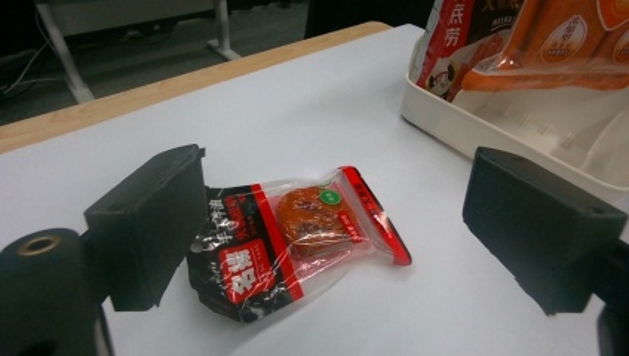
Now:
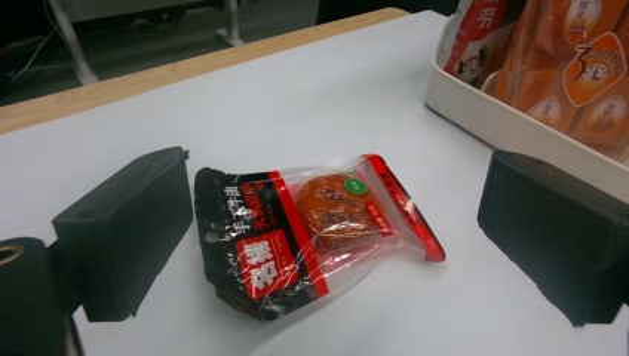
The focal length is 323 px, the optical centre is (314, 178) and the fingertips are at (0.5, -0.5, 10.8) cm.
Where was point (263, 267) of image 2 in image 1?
[243, 274]
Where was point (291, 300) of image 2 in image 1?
[269, 303]
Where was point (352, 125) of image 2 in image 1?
[331, 138]
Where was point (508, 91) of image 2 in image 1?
[476, 104]
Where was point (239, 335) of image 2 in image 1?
[221, 337]
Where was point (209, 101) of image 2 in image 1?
[197, 118]
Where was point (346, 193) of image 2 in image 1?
[321, 204]
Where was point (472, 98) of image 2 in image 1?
[445, 111]
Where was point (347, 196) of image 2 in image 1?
[322, 207]
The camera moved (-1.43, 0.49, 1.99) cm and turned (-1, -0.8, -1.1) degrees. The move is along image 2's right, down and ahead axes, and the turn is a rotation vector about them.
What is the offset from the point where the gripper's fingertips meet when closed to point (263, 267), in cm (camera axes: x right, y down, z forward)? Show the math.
Same point in image 1: (243, 274)
Lens distortion: small
Corrected for the turn = (243, 274) rotated by (1, 0.8, 1.1) degrees = (246, 266)
Shift in x = 246 − 263 = -17 px
Pixels from centre = 246 − 314 = -68 px
Depth = (focal length × move right − pixels from centre × move ahead) / shift = (323 × (-1.43) − (-68) × 1.99) / (-17) = (-461.89 − (-135.32)) / (-17) = -326.57 / (-17) = 19.2 cm
Right of the camera = (x − centre x) × depth / focal length = (263 − 314) × 19.2 / 323 = -3.0 cm
Down from the camera = (y − centre y) × depth / focal length = (267 − 178) × 19.2 / 323 = 5.3 cm
From the fingertips = (right, down, depth) − fingertips = (-3.0, 5.3, 19.2) − (0.5, -0.5, 10.8) = (-3.5, 5.8, 8.4) cm
Would the fingertips close on that exact spot? no
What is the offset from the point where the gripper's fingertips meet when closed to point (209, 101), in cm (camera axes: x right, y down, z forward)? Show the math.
Same point in image 1: (197, 118)
Lens distortion: small
Corrected for the turn = (197, 118) rotated by (1, 0.8, 1.1) degrees = (203, 110)
Shift in y = 110 − 101 = 9 px, too small to triangulate
Depth by eye ≈ 33.0 cm
Right of the camera = (x − centre x) × depth / focal length = (209 − 314) × 33.0 / 323 = -10.7 cm
Down from the camera = (y − centre y) × depth / focal length = (101 − 178) × 33.0 / 323 = -7.9 cm
From the fingertips = (right, down, depth) − fingertips = (-10.7, -7.9, 33.0) − (0.5, -0.5, 10.8) = (-11.2, -7.4, 22.2) cm
Would the fingertips close on that exact spot? no
